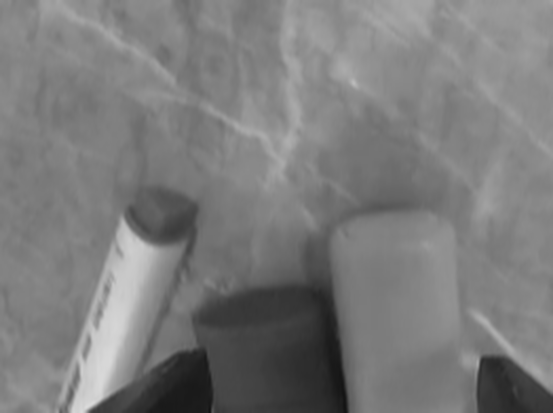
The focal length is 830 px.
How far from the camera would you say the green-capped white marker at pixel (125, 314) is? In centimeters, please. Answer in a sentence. The green-capped white marker at pixel (125, 314) has a depth from the camera of 16.4cm.
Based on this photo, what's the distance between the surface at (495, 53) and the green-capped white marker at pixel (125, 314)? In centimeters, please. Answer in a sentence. The real-world distance between the surface at (495, 53) and the green-capped white marker at pixel (125, 314) is approximately 8.6cm.
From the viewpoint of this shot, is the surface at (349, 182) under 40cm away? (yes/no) Yes.
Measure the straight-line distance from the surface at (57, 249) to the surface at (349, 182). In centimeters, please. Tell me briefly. Straight-line distance, the surface at (57, 249) to the surface at (349, 182): 6.0cm.
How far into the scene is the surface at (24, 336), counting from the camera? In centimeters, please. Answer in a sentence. The distance from the camera to the surface at (24, 336) comes out to 17.8cm.
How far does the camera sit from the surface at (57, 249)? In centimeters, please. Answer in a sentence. In this image, the depth of the surface at (57, 249) is roughly 17.1cm.
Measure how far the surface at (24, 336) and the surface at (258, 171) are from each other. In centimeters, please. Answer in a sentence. The surface at (258, 171) lies at a distance from the surface at (24, 336) of about 6.2cm.
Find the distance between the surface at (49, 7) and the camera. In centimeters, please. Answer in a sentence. The camera sees the surface at (49, 7) at a depth of 15.4cm.
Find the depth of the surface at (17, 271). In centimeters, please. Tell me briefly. From the lens, the surface at (17, 271) is about 17.3cm away.
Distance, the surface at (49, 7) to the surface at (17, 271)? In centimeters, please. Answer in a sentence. The segment joining the surface at (49, 7) and the surface at (17, 271) has a length of 5.3cm.
